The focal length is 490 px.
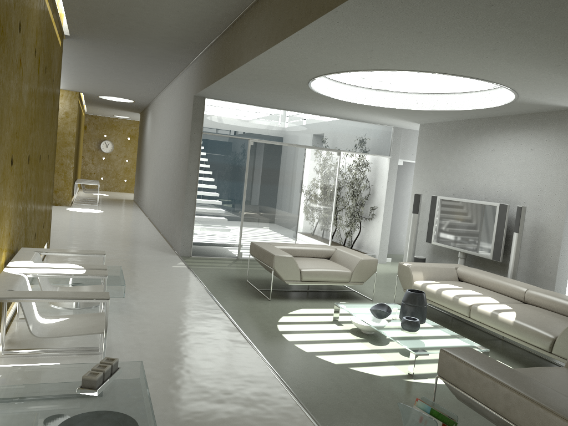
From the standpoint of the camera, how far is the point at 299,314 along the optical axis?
5.57 metres

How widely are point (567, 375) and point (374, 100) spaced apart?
15.9 ft

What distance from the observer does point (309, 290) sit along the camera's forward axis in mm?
6771

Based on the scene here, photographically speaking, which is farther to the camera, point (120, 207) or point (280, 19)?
point (120, 207)

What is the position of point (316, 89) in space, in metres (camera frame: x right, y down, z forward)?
(0.43, -1.64, 6.50)

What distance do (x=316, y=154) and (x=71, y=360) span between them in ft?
20.1

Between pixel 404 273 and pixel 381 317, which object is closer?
pixel 381 317

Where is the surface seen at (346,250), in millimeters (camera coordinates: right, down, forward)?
(889, 536, 6943)

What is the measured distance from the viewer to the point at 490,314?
493 cm

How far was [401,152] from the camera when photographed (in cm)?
970

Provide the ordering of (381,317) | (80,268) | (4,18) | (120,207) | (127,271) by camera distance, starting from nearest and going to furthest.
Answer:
(4,18)
(80,268)
(381,317)
(127,271)
(120,207)

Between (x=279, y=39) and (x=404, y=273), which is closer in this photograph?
(x=279, y=39)

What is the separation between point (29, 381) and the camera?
2672 mm

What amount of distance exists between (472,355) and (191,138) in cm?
623

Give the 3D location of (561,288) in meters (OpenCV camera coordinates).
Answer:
(3.41, 0.93, 6.06)

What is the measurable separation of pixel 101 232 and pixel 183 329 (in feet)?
20.2

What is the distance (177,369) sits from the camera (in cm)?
375

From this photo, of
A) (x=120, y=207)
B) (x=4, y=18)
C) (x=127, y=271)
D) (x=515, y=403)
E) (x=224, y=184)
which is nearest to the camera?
(x=515, y=403)

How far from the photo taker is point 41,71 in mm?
5157

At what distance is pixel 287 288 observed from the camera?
22.2ft

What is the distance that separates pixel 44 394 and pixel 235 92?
5.55m

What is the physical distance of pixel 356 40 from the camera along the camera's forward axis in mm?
4017

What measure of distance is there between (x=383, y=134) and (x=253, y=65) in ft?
15.5
